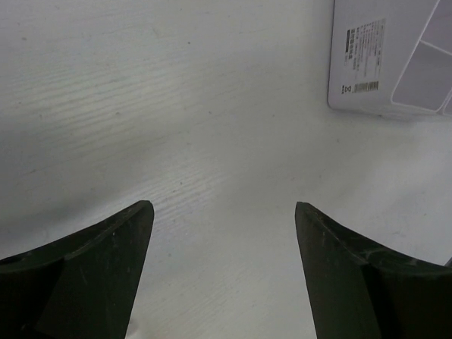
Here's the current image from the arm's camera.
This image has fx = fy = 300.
With the gripper as reference, the white plastic four-compartment tray near <353, 20> sits to the right.
The approach depth from the fingertips to the white plastic four-compartment tray near <353, 20> is about 8.5 inches.
